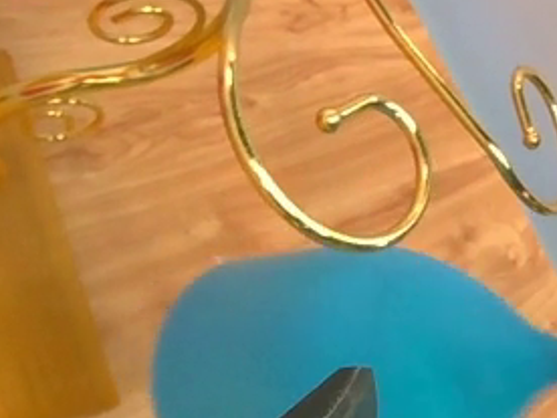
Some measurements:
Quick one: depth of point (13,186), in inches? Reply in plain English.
The depth of point (13,186) is 20.2 inches.
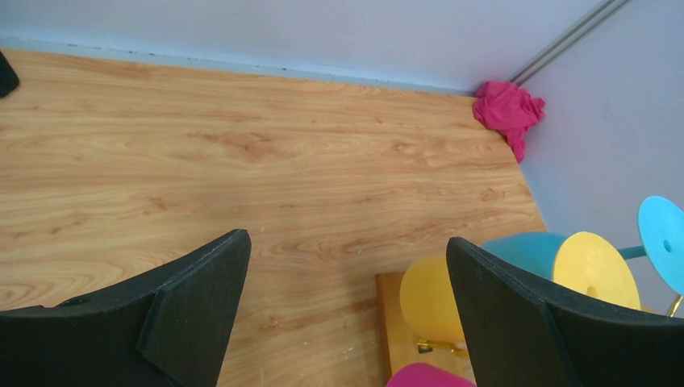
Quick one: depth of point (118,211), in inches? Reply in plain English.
The depth of point (118,211) is 17.5 inches.
